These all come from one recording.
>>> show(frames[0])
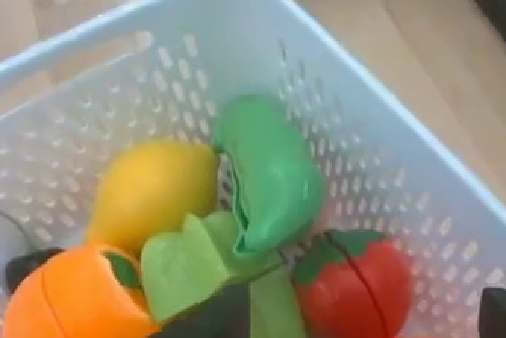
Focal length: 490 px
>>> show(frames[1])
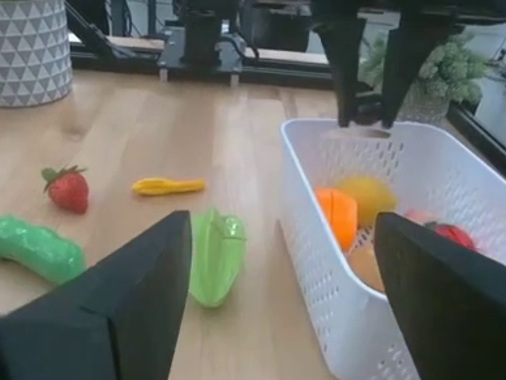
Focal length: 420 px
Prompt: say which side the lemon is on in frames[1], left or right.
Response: Right

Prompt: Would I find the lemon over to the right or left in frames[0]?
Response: Left

